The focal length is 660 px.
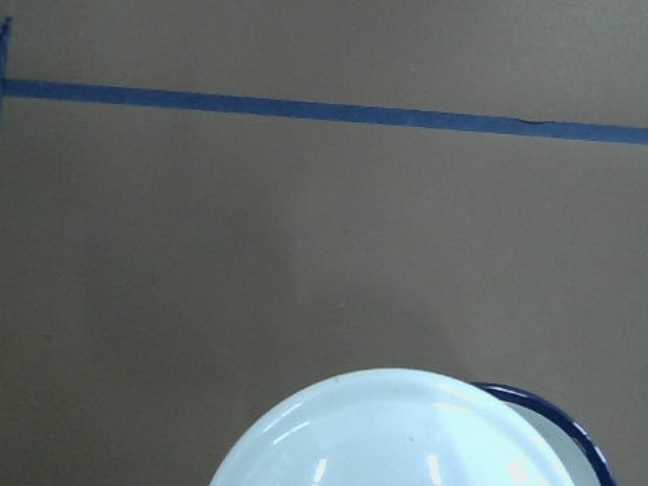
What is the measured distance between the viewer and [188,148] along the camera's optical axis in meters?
0.375

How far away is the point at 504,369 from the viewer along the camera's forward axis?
36.1cm

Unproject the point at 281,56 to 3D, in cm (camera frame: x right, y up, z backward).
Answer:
(-2.4, 10.7, -38.1)

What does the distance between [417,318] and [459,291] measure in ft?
0.091

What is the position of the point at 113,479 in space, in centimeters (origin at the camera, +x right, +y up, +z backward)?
(-11.2, -12.6, -35.5)

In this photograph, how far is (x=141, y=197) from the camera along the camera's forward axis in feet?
1.222

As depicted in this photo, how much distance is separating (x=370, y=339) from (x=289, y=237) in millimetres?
73

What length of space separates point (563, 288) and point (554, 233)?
0.032 m

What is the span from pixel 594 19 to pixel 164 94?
252 mm

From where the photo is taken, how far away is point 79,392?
1.183 feet

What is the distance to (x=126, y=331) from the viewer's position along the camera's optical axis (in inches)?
14.34

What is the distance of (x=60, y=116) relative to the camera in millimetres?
378

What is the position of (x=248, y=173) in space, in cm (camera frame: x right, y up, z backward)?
(-4.2, 3.9, -37.4)

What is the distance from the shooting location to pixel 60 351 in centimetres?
36.3

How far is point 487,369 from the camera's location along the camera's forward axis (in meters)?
0.361

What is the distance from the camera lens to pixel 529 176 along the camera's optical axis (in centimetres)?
37.2

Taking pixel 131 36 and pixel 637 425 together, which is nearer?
pixel 637 425

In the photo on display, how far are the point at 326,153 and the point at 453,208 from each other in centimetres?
7.8

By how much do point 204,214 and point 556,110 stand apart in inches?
8.22

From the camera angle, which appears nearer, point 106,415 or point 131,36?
point 106,415
